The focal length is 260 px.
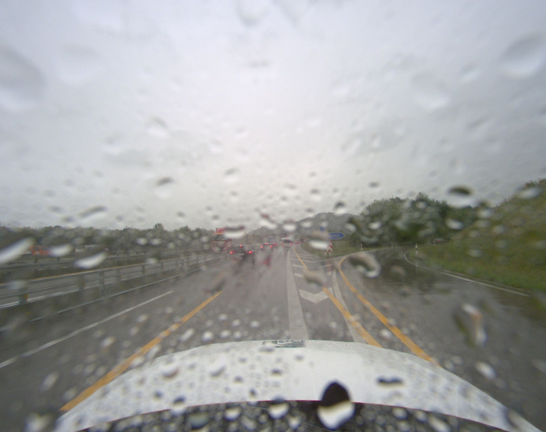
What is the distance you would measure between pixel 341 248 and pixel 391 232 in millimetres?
40064

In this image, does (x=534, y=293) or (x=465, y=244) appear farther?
(x=465, y=244)

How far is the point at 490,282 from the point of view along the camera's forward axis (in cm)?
912

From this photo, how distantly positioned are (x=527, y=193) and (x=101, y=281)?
117ft

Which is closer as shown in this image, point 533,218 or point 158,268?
point 158,268

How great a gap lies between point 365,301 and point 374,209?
202 ft

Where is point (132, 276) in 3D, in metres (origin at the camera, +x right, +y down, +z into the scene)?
(-4.70, 2.02, 8.87)

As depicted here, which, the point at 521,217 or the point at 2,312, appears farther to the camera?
the point at 521,217

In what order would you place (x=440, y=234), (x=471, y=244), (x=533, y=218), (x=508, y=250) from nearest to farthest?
(x=508, y=250)
(x=533, y=218)
(x=471, y=244)
(x=440, y=234)

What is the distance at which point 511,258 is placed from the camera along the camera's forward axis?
44.7 ft

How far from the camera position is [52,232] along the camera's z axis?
1942 inches

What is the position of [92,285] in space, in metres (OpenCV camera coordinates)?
(-4.76, 1.82, 6.97)

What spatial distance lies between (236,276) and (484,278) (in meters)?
13.3

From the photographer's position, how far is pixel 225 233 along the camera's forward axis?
4097cm

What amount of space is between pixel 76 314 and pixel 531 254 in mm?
18657

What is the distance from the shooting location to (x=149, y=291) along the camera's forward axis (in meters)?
9.72

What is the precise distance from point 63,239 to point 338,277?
167 ft

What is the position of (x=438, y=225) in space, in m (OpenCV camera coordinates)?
(47.37, 2.81, 74.24)

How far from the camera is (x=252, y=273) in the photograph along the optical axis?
17.6 meters

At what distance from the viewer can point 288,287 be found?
859cm

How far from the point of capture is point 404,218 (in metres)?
65.0

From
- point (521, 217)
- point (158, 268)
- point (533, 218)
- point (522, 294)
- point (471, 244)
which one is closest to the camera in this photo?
point (522, 294)

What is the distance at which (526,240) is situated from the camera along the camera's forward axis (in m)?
14.4
